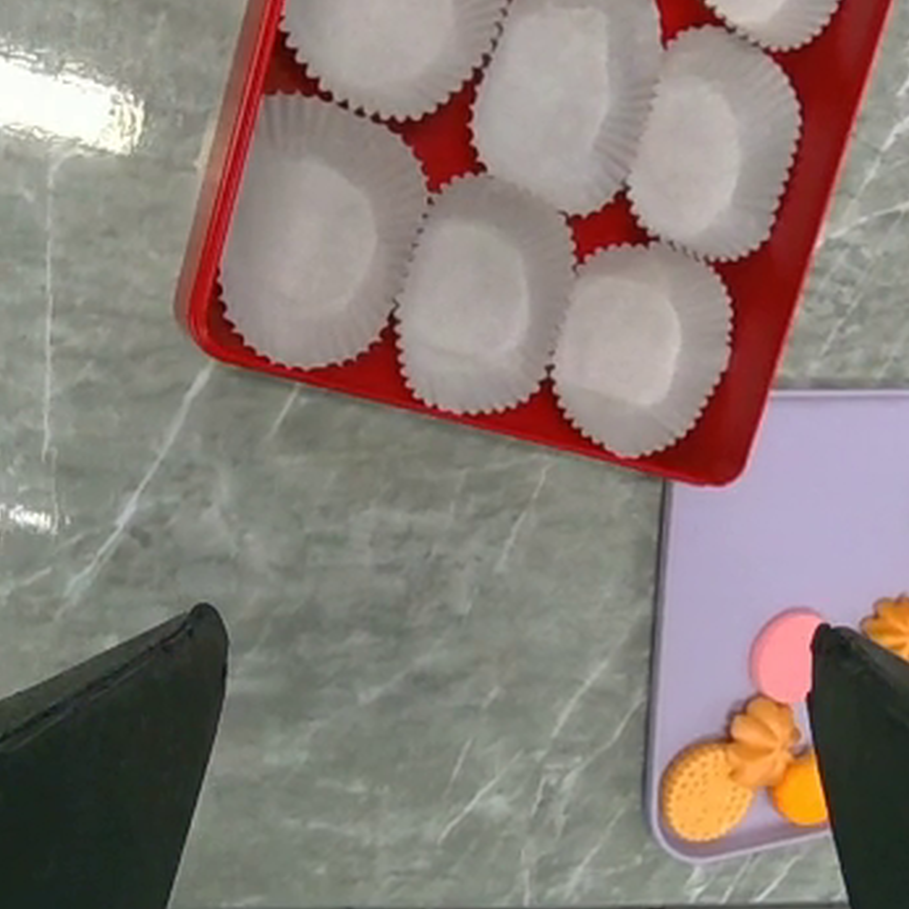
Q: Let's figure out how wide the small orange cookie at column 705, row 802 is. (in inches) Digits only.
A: 1.4
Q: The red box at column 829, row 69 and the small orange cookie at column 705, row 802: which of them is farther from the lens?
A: small orange cookie
